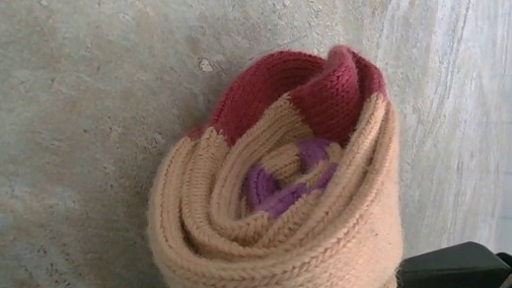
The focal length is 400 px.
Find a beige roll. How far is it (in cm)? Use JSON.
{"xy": [275, 240], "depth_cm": 7.0}
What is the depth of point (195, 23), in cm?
9.5
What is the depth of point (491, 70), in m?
0.361
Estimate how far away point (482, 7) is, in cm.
31.3
